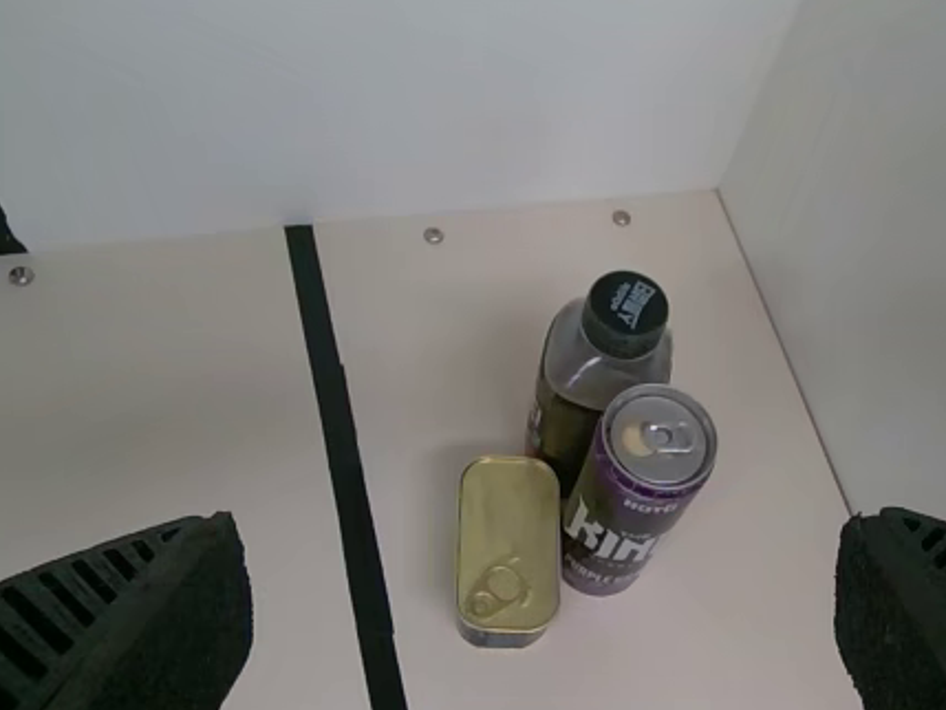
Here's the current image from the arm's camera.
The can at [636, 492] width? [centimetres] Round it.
5 centimetres

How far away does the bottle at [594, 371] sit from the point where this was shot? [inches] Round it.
17 inches

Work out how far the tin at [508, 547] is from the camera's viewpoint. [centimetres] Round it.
47 centimetres

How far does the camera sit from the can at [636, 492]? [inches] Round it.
15 inches

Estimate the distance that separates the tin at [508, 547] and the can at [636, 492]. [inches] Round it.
4 inches

